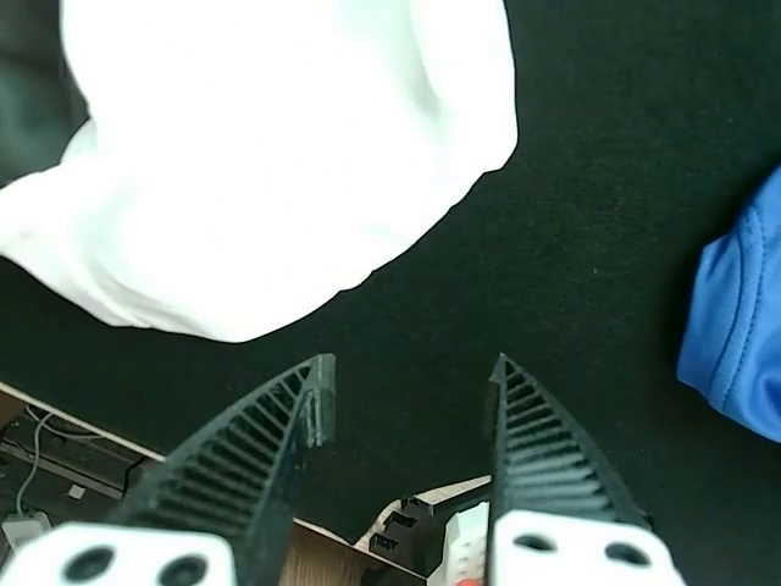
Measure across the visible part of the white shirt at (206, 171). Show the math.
True span: about 15.7 cm
Opposite edges: (45, 171), (488, 171)
Span in pixels = 488 - 45 = 443 px
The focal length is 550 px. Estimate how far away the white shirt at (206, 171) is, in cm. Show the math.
Distance from the camera = focal length * true span / span in pixels = 550 * 15.7 / 443 = 19.5 cm
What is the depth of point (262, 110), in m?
0.196
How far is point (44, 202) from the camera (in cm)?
18.7
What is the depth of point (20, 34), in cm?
20.0
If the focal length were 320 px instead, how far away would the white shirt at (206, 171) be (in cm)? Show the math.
Distance from the camera = focal length * true span / span in pixels = 320 * 15.7 / 443 = 11.3 cm
